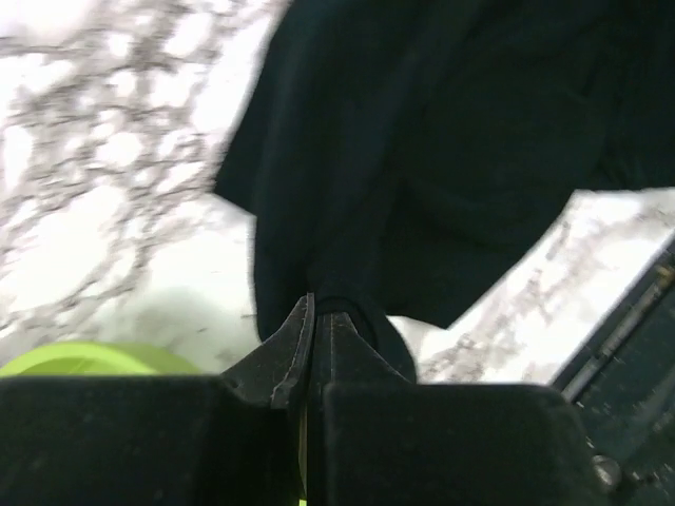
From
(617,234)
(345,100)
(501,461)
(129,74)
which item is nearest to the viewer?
(501,461)

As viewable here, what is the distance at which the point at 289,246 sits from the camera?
0.27m

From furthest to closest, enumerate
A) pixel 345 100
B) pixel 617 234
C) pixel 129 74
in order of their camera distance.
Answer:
pixel 617 234 → pixel 129 74 → pixel 345 100

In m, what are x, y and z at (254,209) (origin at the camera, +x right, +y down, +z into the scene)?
(-0.055, -0.031, 0.266)

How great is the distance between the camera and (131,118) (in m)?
0.28

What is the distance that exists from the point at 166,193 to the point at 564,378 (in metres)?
0.33

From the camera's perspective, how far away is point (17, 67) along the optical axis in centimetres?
27.8

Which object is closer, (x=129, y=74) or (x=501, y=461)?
(x=501, y=461)

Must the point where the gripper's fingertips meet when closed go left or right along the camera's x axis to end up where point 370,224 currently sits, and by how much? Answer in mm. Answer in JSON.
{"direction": "right", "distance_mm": 27}

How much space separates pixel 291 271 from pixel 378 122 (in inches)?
4.33

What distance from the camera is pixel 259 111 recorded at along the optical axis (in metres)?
0.28

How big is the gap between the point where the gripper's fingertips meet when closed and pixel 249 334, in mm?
172

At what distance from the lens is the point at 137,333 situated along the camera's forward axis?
0.992 feet

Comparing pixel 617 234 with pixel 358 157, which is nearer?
pixel 358 157

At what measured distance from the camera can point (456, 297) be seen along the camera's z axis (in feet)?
0.99

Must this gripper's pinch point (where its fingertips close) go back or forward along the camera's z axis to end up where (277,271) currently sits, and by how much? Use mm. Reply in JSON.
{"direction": "forward", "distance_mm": 120}

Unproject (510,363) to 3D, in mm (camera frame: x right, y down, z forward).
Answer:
(132, 81, 317)

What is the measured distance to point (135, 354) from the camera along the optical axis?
0.776 ft

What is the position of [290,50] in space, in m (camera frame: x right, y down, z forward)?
(-0.032, -0.133, 0.261)

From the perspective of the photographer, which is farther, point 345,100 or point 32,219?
point 32,219

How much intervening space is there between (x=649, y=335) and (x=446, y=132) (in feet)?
0.74

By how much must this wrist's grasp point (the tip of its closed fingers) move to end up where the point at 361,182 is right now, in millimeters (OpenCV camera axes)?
(20, -67, 117)

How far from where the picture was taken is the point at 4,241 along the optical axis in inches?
11.45

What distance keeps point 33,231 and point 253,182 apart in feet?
0.53

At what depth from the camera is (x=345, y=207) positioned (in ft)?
0.88

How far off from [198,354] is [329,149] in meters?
0.18

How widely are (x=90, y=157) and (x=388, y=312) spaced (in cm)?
23.8
